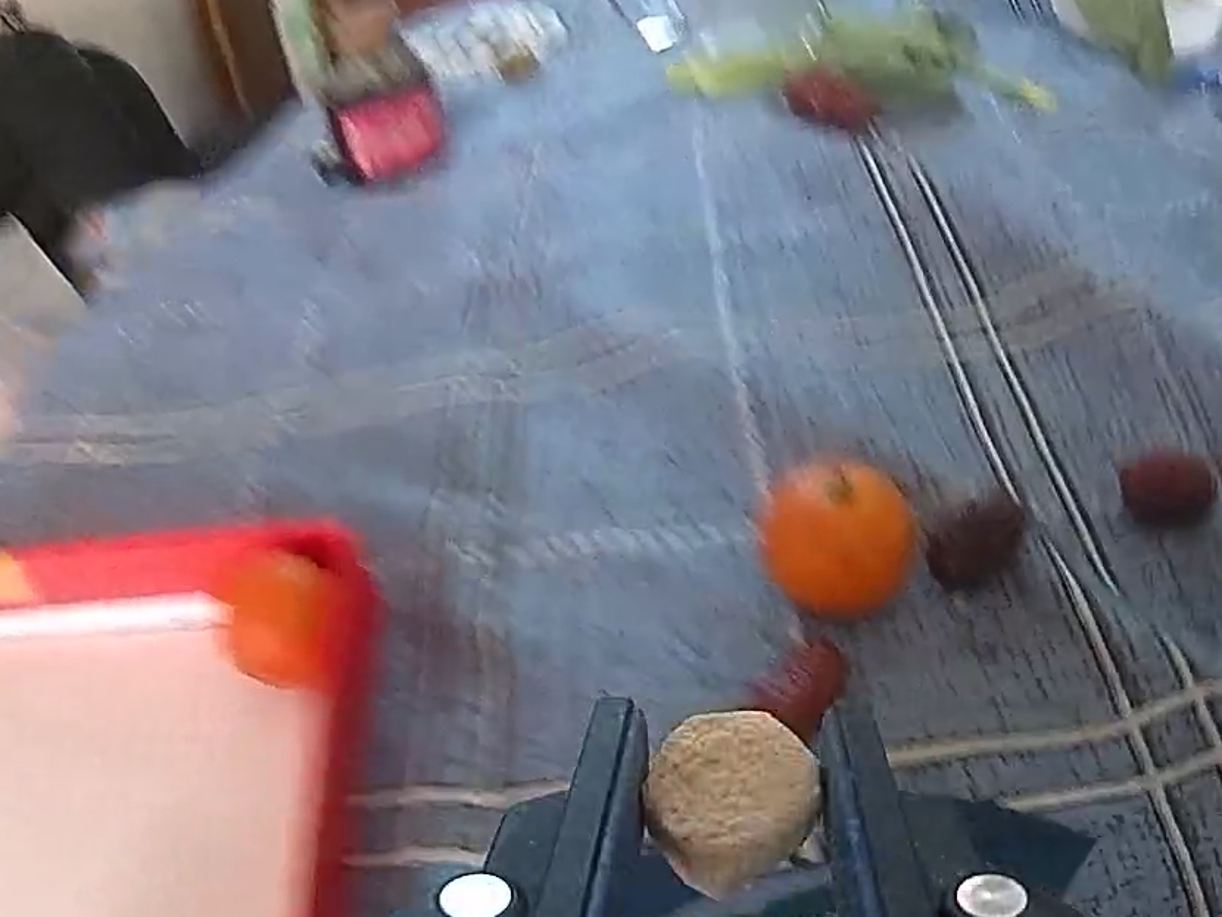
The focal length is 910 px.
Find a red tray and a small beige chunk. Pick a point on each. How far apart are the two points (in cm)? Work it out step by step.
Red tray: pixel (18, 841), depth: about 16.3 cm
Small beige chunk: pixel (729, 786), depth: about 11.3 cm
Gap in the image plane: about 18.6 cm
Depth gap = 16.3 - 11.3 = 5.0 cm
Distance = sqrt(gap in the image plane^2 + depth gap^2) = sqrt(18.6^2 + 5.0^2) = 19.3 cm
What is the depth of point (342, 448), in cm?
27.0
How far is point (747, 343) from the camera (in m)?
0.29
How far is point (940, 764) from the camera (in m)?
0.18
